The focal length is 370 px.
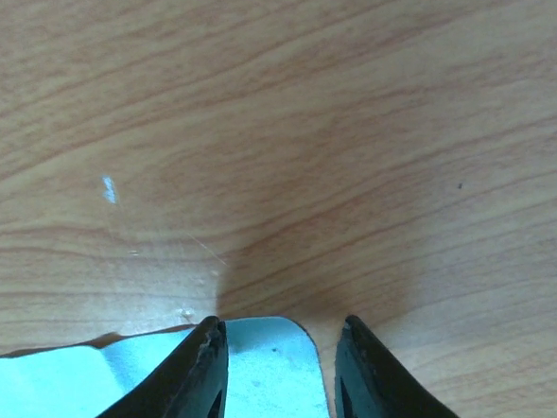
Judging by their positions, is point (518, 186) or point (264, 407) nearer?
point (518, 186)

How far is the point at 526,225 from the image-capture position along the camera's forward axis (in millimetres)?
86

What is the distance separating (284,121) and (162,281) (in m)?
0.051

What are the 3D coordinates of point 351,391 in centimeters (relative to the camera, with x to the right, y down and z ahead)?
(1.7, 4.2, 8.6)

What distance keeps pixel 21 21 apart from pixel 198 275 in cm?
7.1

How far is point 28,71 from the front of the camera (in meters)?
0.083

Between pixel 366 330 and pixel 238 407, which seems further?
pixel 238 407

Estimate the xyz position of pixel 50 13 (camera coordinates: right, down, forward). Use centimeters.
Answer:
(-5.0, -4.3, 7.9)

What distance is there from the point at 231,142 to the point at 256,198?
14 mm

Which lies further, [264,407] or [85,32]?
[264,407]

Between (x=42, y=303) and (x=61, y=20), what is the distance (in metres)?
0.073

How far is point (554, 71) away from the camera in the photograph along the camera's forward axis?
0.251 feet

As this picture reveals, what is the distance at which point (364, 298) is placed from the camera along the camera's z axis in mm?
94

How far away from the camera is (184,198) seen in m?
0.089

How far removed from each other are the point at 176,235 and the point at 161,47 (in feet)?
0.143

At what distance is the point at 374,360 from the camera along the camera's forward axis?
7.0 centimetres

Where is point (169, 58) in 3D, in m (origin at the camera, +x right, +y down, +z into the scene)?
(-0.024, -0.033, 0.080)

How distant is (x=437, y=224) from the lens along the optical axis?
0.087 metres

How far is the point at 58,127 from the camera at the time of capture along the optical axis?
0.086 metres

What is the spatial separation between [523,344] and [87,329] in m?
0.116

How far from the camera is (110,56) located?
0.081m
